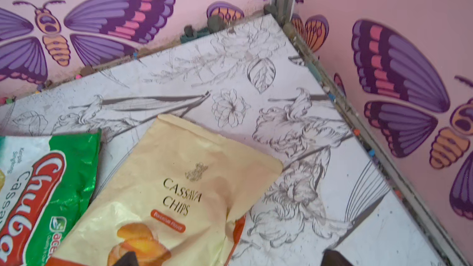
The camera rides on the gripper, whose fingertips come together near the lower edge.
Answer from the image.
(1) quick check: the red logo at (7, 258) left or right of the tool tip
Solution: For the red logo at (7, 258), it's left.
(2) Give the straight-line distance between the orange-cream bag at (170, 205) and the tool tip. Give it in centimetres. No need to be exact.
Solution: 16 centimeters, roughly.
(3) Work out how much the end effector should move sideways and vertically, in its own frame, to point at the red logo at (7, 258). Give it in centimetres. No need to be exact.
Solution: In the gripper's frame, pointing the fingers straight at the red logo at (7, 258) calls for a shift of 25 centimeters to the left and 12 centimeters down.
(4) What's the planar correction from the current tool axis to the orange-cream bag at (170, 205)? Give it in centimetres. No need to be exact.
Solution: The gripper should go 7 centimeters to the left and 8 centimeters down.
